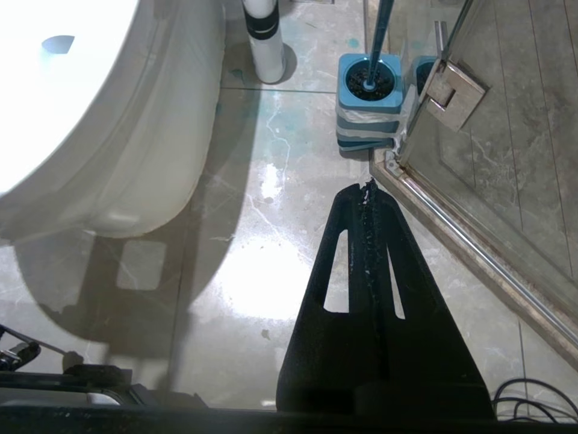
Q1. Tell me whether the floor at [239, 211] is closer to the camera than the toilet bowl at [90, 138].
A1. no

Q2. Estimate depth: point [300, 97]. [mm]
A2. 773 mm

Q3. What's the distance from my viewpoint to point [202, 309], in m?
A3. 0.666 m

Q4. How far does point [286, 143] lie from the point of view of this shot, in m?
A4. 0.743 m

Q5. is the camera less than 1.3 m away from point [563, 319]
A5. yes

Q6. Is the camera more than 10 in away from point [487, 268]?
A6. yes

